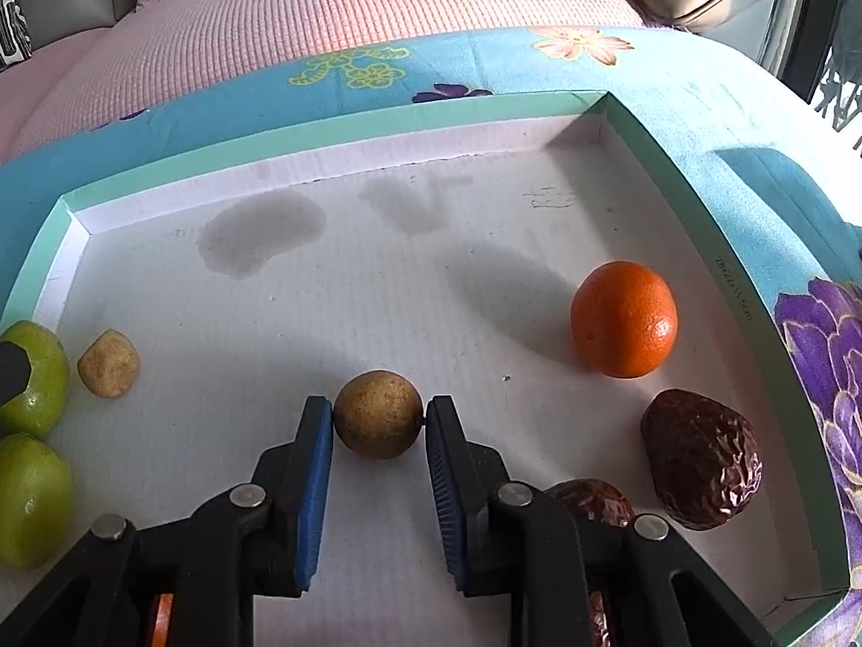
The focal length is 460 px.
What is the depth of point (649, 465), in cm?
11.5
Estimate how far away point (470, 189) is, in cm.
19.4
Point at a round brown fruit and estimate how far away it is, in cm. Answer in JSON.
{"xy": [377, 407], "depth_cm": 11.3}
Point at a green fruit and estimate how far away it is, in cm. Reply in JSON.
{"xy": [23, 497], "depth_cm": 10.2}
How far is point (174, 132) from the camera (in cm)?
26.3
